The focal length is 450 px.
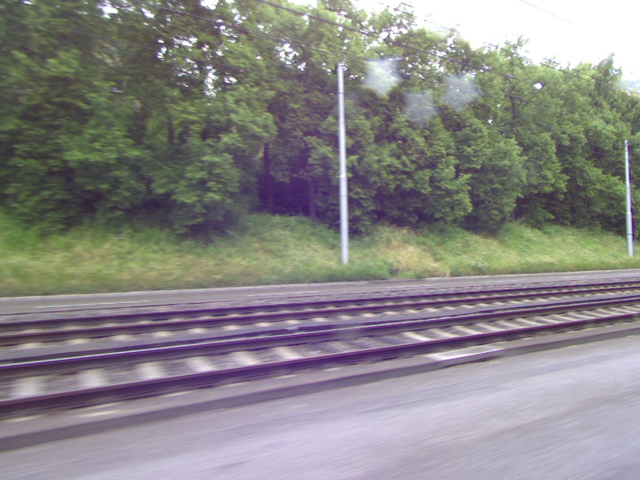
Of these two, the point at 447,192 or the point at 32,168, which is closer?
the point at 32,168

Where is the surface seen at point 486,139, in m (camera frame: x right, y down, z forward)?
(12.68, -7.36, 34.82)

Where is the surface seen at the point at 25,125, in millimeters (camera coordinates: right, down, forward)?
(-12192, -4552, 18543)

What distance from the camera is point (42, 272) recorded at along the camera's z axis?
16.0 metres

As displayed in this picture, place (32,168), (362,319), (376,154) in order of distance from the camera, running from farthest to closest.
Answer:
(376,154) > (32,168) > (362,319)

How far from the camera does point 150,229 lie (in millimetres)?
20720

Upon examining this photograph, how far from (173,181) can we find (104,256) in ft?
14.2

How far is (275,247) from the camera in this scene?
22856mm

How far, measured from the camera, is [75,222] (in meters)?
20.1

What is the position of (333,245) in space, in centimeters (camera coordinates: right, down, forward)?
(73, 29, 2525)

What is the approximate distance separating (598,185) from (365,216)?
25.4 metres

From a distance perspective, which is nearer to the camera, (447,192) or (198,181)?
(198,181)

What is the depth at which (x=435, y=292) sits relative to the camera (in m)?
14.0

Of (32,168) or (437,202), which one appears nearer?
(32,168)

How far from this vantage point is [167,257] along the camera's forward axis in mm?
18821

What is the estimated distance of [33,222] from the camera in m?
18.1

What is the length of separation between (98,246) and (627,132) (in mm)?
49216

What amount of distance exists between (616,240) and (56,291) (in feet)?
147

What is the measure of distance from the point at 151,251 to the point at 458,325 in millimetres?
14390

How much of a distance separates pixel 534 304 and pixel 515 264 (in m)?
20.1

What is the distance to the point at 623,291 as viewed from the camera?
1470 cm

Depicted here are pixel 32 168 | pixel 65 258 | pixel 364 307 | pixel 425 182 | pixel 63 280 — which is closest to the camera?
pixel 364 307

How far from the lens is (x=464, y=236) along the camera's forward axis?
102 feet
